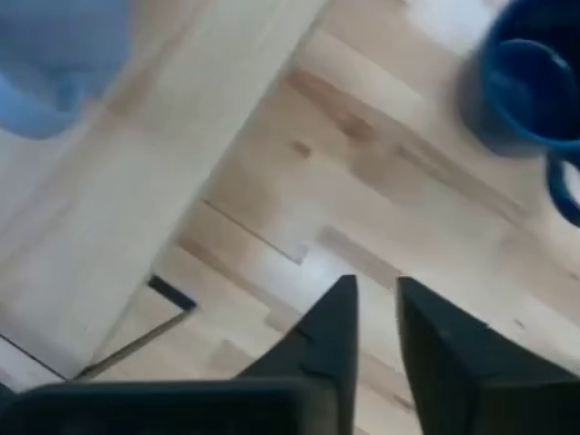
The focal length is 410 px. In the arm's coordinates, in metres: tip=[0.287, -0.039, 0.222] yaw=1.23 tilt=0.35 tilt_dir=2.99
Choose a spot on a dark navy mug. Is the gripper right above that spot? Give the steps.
Dark navy mug: at (556, 75)
Where the gripper would land: (381, 242)
Error right in the picture ≈ 0.143 m
Error up in the picture ≈ 0.137 m
Picture right, in the arm's axes = (cos(yaw), sin(yaw)) = (cos(1.23), sin(1.23)) = (0.334, 0.942)
Picture up, in the arm's axes = (-sin(yaw), cos(yaw)) = (-0.942, 0.334)
Move = error right · picture right + error up · picture up = 0.143 · (0.334, 0.942) + 0.137 · (-0.942, 0.334) = (-0.081, 0.180) m
New position = tip + move = (0.287, -0.039) + (-0.081, 0.180) = (0.206, 0.141) m
Distance to move = √((-0.081)² + 0.180²) = 0.197 m
Lined up (within 0.02 m)? 0.197 ≥ 0.02, so no
